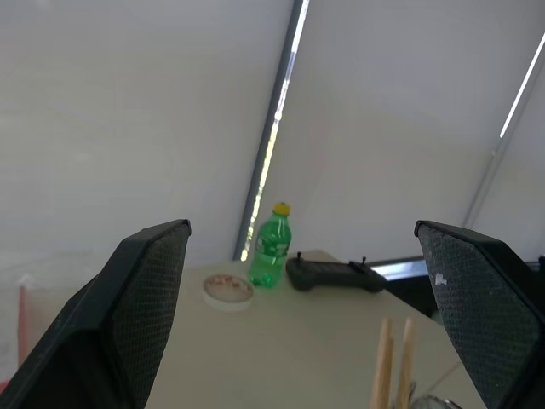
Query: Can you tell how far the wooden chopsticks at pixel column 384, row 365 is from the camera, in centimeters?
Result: 18.1 centimeters.
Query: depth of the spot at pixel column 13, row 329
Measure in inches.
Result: 14.4 inches.
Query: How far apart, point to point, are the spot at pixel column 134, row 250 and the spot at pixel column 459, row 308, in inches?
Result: 3.0 inches.
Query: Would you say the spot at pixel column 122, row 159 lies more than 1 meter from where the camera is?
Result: No.
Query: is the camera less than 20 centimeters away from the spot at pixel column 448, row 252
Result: Yes.
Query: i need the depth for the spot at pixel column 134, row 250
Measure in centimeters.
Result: 7.4 centimeters.
